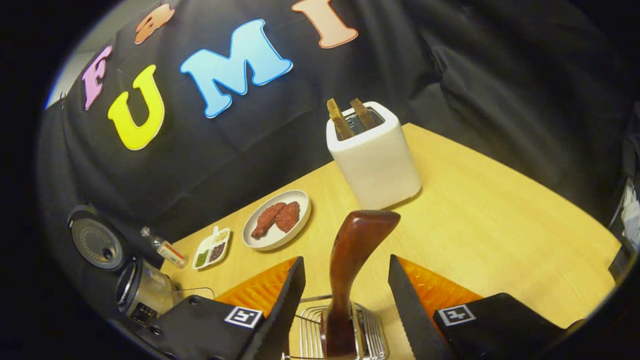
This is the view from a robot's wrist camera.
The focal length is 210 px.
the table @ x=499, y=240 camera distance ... 190 mm
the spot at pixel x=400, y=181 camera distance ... 323 mm
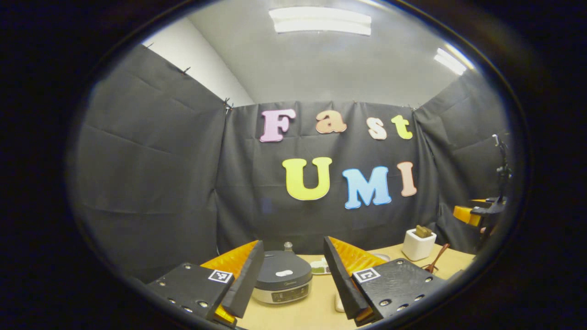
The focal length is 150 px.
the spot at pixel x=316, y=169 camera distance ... 1040 mm
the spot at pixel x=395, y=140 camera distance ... 1060 mm
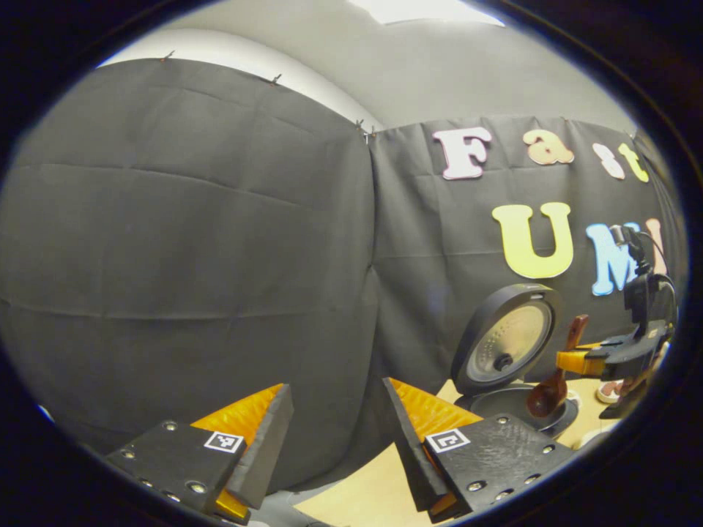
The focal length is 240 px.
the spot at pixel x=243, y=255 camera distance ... 611 mm
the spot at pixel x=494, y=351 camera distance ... 361 mm
